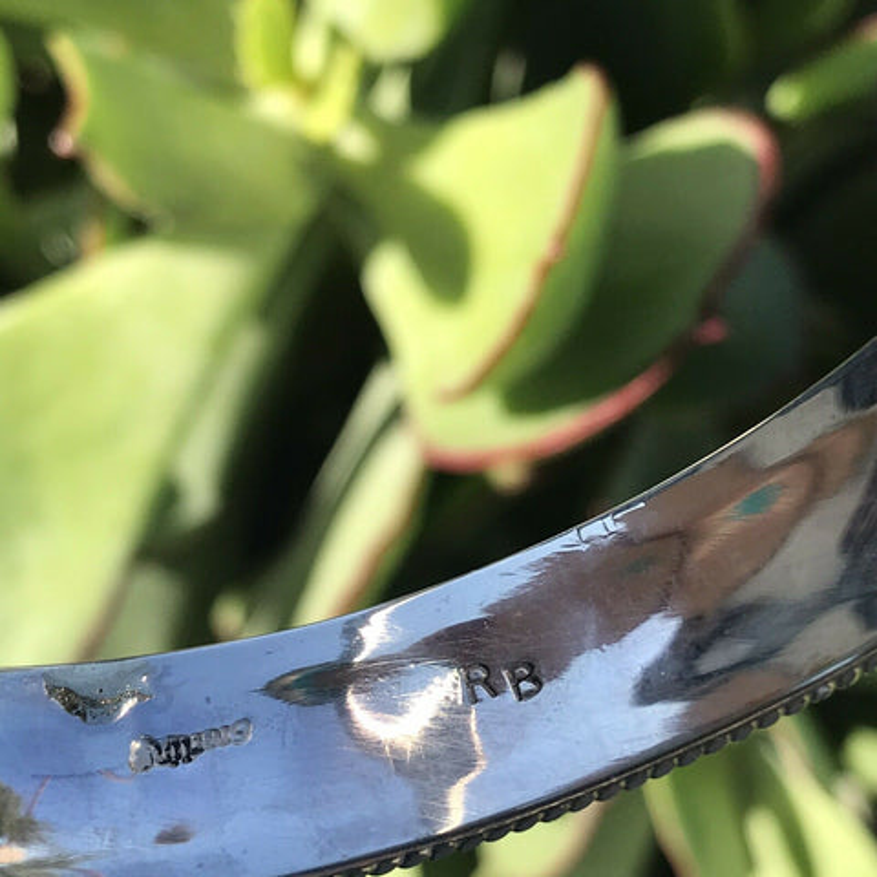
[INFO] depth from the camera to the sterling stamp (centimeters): 10.7
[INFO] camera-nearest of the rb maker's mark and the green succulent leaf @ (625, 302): rb maker's mark
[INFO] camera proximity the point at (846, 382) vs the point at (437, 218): point at (846, 382)
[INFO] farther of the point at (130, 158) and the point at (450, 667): point at (130, 158)
